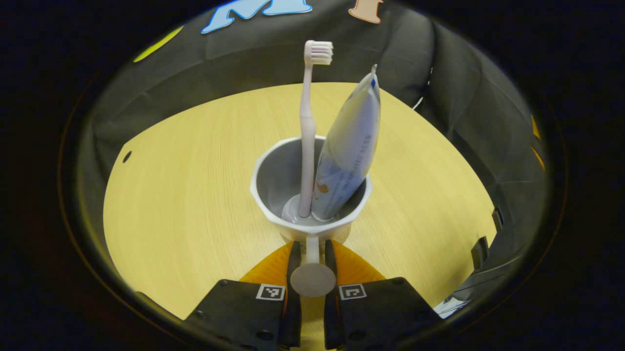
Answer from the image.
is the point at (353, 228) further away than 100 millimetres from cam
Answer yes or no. Yes.
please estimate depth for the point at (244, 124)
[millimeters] 299
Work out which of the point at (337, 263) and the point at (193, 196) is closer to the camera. point at (337, 263)
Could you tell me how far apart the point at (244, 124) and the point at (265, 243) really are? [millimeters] 276
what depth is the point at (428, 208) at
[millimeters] 213
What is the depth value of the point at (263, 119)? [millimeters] 310
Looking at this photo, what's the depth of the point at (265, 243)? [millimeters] 172
